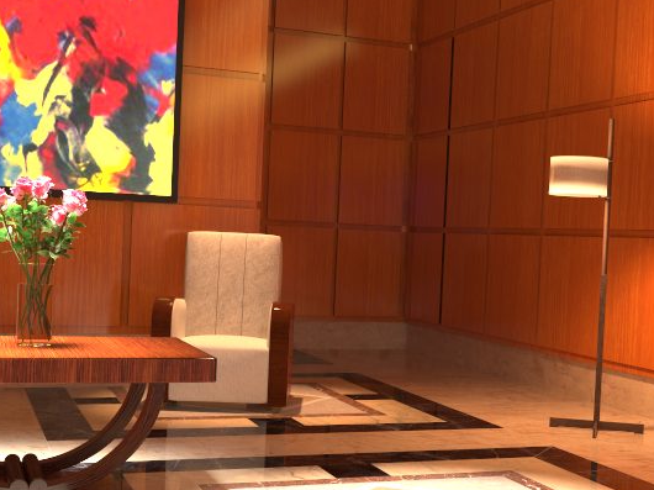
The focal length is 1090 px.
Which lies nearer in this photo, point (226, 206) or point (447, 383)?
point (226, 206)

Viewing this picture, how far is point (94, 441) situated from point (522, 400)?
11.0 ft

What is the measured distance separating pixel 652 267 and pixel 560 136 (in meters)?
1.38

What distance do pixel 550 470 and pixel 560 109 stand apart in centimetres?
328

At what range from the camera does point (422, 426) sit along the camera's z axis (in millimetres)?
5662

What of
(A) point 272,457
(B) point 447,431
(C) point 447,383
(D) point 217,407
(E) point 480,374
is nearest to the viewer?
(A) point 272,457

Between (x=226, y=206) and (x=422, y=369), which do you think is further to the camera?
(x=422, y=369)

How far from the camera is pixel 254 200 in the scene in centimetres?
696

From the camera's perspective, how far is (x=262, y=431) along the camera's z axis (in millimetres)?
5375

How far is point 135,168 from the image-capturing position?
666 cm

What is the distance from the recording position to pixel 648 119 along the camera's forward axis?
6245 mm

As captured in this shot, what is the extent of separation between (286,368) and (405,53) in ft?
14.6

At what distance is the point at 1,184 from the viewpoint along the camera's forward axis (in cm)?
643

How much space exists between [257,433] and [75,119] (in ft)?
7.71

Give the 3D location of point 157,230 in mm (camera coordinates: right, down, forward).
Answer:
(-1025, -88, 6774)

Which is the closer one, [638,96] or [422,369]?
[638,96]

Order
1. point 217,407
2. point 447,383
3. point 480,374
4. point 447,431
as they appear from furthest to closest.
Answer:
1. point 480,374
2. point 447,383
3. point 217,407
4. point 447,431

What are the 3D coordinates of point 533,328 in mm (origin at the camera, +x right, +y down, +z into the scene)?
(1421, 577, 7421)

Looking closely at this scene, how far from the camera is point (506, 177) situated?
790 cm

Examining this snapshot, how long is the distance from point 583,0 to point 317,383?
9.94ft

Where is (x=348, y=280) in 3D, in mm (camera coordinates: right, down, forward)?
(190, 311, 9485)

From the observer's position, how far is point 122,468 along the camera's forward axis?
14.6 feet

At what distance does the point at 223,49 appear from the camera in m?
6.88
